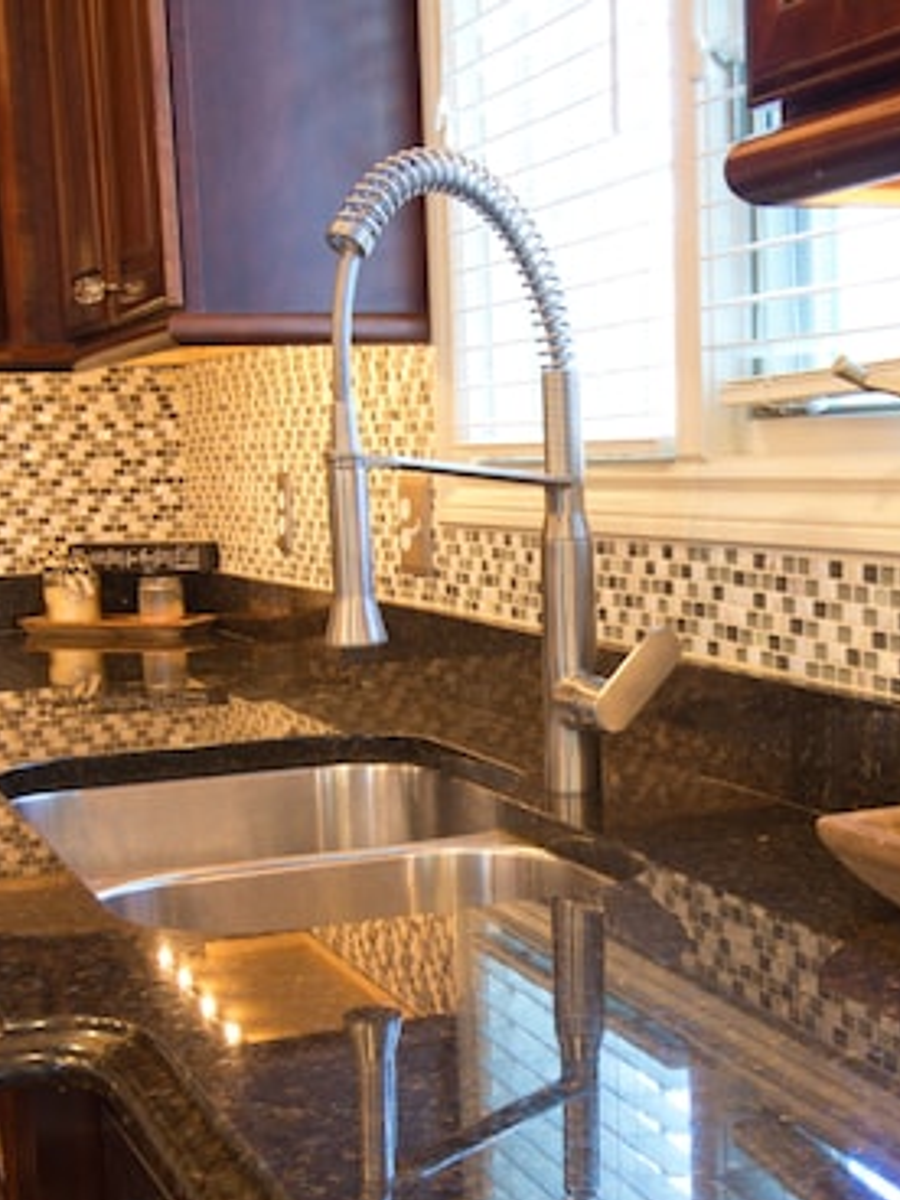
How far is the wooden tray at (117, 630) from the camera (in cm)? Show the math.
Edge pixels: (19, 630), (211, 630)
Actual span ≈ 34.4 cm
Span in the image = 211 - 19 = 192 px
Focal length ≈ 1860 px
Depth = focal length * actual span / span in the image = 1860 * 34.4 / 192 = 333.2 cm
